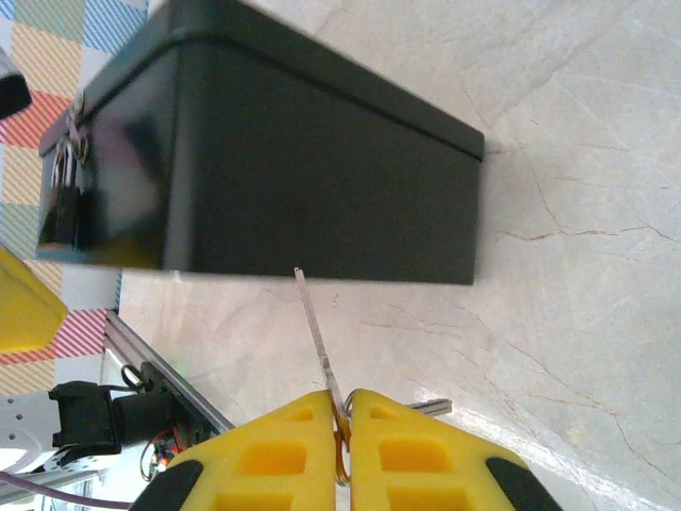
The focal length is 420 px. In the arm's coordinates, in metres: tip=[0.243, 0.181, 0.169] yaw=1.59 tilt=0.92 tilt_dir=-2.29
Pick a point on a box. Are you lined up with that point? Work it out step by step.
Box: pixel (298, 181)
Going straight down, the gripper lands at: (567, 350)
Gap right in the image ≈ -0.036 m
Gap up in the image ≈ 0.065 m
Image right, in the arm's axes = (cos(yaw), sin(yaw)) = (cos(1.59), sin(1.59)) = (-0.019, 1.000)
Image up, in the arm's axes = (-sin(yaw), cos(yaw)) = (-1.000, -0.019)
Move = gap right * image right + gap up * image up = -0.036 * (-0.019, 1.000) + 0.065 * (-1.000, -0.019) = (-0.064, -0.037) m
New position = tip + move = (0.243, 0.181) + (-0.064, -0.037) = (0.179, 0.144) m
Length of the move = sqrt((-0.064)^2 + (-0.037)^2) = 0.074 m
Lined up (within 0.02 m)? 0.074 >= 0.02, so no
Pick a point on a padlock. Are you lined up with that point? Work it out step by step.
Padlock: pixel (64, 208)
Going straight down, the gripper lands at: (567, 350)
Gap right in the image ≈ -0.134 m
Gap up in the image ≈ 0.066 m
Image right, in the arm's axes = (cos(yaw), sin(yaw)) = (cos(1.59), sin(1.59)) = (-0.019, 1.000)
Image up, in the arm's axes = (-sin(yaw), cos(yaw)) = (-1.000, -0.019)
Move = gap right * image right + gap up * image up = -0.134 * (-0.019, 1.000) + 0.066 * (-1.000, -0.019) = (-0.063, -0.135) m
New position = tip + move = (0.243, 0.181) + (-0.063, -0.135) = (0.180, 0.046) m
Length of the move = sqrt((-0.063)^2 + (-0.135)^2) = 0.149 m
Lined up (within 0.02 m)? 0.149 >= 0.02, so no
